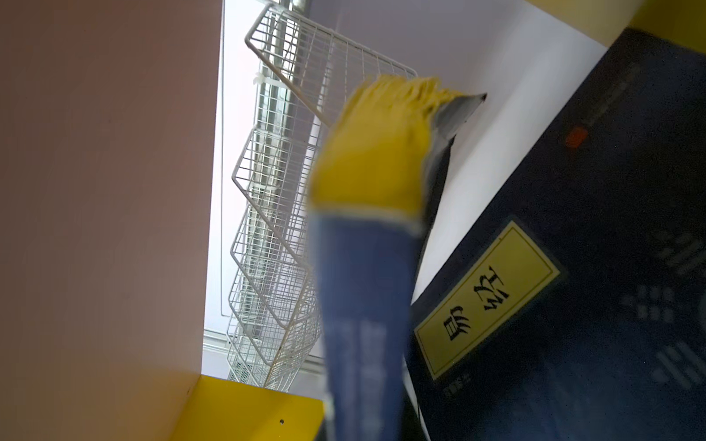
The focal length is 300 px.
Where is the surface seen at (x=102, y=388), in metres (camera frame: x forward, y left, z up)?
(0.181, 0.145, -0.092)

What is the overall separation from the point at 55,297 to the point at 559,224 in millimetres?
206

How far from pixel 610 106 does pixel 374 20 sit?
218mm

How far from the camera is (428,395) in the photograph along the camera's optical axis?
164 millimetres

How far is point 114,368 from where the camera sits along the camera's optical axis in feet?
0.62

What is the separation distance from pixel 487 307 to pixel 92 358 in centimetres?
20.5

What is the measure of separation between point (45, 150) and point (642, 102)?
0.682 ft

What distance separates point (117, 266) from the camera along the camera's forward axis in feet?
0.52

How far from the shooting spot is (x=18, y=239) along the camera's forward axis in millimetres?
101

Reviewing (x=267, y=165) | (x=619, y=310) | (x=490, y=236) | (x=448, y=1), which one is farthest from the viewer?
(x=267, y=165)

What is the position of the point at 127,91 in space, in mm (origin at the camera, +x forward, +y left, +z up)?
(128, 92, 49)

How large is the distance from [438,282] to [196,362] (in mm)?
354

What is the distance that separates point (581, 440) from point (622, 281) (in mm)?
57

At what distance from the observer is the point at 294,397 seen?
1.435 ft

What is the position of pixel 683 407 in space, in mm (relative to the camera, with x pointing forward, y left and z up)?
(85, -101, -53)

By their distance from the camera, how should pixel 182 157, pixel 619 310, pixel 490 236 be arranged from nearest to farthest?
pixel 619 310, pixel 490 236, pixel 182 157

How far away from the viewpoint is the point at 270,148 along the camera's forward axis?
32.6 cm

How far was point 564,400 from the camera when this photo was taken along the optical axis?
111 millimetres

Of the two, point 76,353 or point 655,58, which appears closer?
point 655,58

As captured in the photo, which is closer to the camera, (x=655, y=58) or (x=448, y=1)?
(x=655, y=58)

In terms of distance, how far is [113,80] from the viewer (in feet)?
0.39

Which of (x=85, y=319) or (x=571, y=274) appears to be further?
(x=85, y=319)

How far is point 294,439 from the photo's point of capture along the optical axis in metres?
0.40
